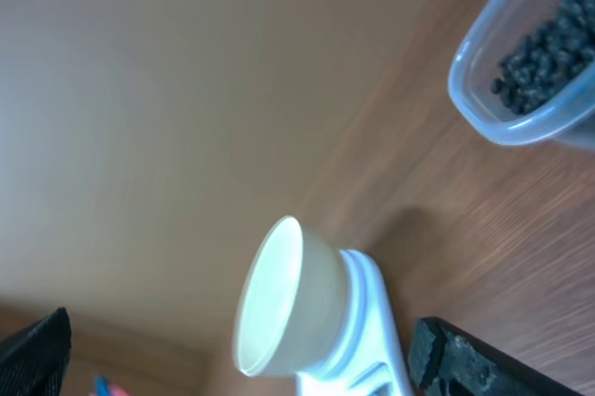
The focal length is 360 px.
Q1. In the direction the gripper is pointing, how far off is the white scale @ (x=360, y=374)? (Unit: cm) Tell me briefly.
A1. 15.1 cm in the pointing direction.

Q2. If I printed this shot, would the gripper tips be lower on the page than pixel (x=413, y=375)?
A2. No.

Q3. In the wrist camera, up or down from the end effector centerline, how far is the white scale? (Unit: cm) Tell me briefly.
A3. I'd say 19.7 cm down.

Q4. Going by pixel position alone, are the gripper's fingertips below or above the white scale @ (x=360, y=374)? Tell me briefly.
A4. In the photo, the gripper's fingertips are above the white scale @ (x=360, y=374).

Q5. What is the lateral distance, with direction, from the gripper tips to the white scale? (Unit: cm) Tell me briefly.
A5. 9.8 cm to the right, approximately.

